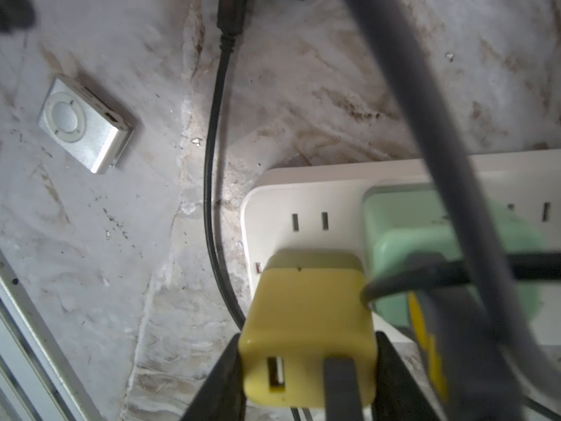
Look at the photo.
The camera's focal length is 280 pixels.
Input: TCP to the power strip, side/vertical/depth components?
A. left: 0 cm, then up: 3 cm, then forward: 4 cm
B. left: 0 cm, then down: 3 cm, then forward: 4 cm
Output: A. left: 0 cm, then up: 3 cm, then forward: 4 cm
Input: Give me the depth of the yellow charger block.
A. 5 cm
B. 8 cm
Output: B. 8 cm
Input: If the end effector should aim straight at the yellow charger block, what in-plane move is needed? Give it in centimeters. Round it.
Output: Left: 0 cm, then up: 2 cm
